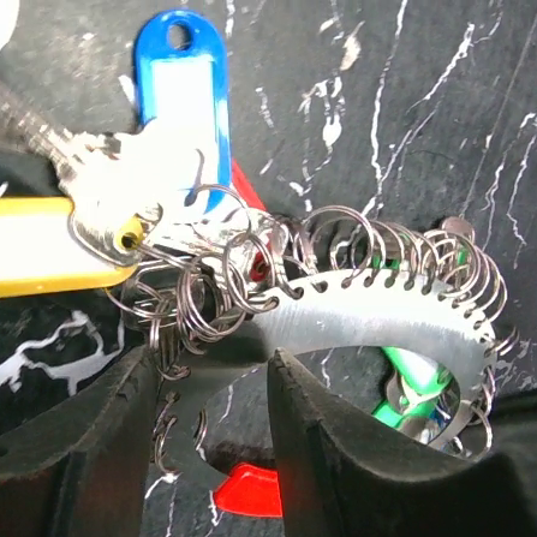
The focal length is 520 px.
> To swap the red segment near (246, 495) and the yellow key near (3, 249), which way should someone at the camera slide the yellow key near (3, 249), right or left?
Right.
> If a text caption were centered exactly between the red segment and the yellow key near (3, 249), on which side of the caption would the red segment be: right or left?
Right.
> Under the rule 'ignore the red segment unless it is the nearer of it and the yellow key near (3, 249) to the lens', is the red segment ignored?
Yes.
> If objects were handed over in order from the top of the image to the bottom, which of the red segment or the yellow key near (3, 249) would be handed over last?
The red segment.
